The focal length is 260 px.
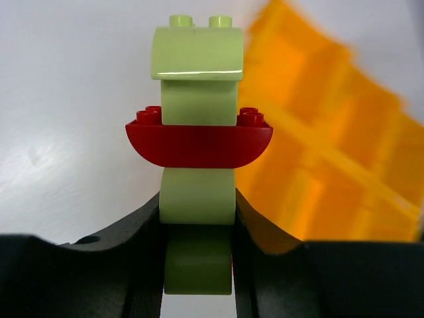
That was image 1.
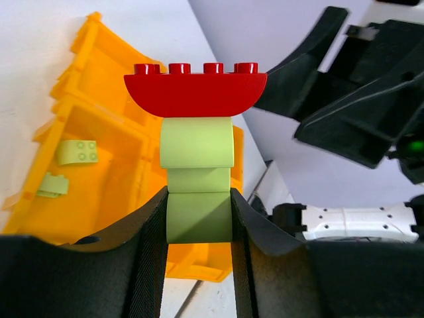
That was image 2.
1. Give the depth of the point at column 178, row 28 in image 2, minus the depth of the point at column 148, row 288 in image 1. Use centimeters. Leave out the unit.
53.6
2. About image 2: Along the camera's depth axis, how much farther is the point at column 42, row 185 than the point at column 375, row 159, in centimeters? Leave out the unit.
10.5
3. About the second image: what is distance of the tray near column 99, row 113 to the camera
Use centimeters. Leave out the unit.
31.8
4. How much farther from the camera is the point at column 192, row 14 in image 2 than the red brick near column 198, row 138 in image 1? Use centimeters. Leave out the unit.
58.7
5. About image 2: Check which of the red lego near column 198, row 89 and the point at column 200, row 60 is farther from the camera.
point at column 200, row 60
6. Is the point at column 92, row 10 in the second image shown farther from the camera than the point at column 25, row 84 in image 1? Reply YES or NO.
YES
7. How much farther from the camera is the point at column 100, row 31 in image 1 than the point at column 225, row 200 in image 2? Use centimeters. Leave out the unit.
16.9
